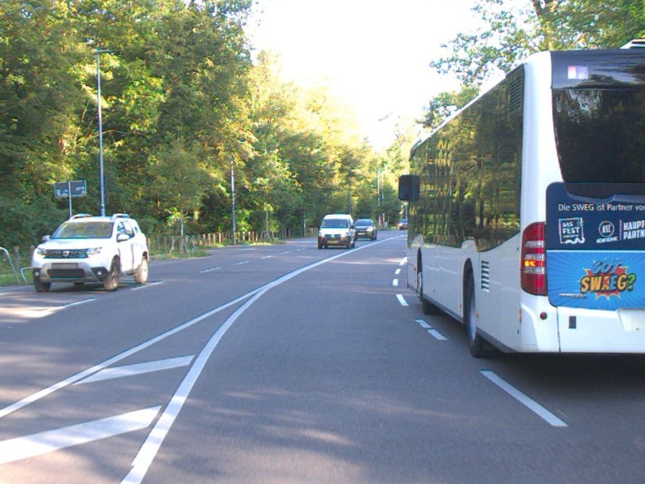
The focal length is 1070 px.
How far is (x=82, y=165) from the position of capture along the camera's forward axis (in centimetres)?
5553

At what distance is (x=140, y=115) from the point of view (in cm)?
5755

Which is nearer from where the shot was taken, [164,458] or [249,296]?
[164,458]

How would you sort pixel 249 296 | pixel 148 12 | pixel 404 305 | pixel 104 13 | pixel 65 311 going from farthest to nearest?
pixel 104 13 > pixel 148 12 > pixel 249 296 > pixel 404 305 > pixel 65 311

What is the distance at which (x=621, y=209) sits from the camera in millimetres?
8162

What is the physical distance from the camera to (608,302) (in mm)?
8220

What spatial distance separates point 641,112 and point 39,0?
45.0 m

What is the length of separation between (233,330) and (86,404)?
21.0 ft

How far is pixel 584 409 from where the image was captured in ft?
29.1

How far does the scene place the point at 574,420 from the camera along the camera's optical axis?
833 centimetres

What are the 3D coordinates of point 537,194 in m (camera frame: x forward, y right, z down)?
(8.90, 1.80, -0.38)

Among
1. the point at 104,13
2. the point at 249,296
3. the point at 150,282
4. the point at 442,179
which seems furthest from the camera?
the point at 104,13

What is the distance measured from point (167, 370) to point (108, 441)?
355cm

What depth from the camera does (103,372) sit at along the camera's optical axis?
440 inches

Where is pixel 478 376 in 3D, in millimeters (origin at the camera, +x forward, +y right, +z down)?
(10816, 1575, 1293)

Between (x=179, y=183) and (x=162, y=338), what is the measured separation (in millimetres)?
34788

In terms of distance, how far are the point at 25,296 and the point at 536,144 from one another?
17.0m

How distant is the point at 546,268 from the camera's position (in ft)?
27.5

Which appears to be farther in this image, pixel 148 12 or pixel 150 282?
pixel 148 12

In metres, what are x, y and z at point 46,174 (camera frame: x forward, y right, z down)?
(49.92, -12.84, -3.01)

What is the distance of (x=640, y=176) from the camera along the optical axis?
27.0 ft

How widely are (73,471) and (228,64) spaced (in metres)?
59.5

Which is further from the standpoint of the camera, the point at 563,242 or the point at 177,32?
the point at 177,32
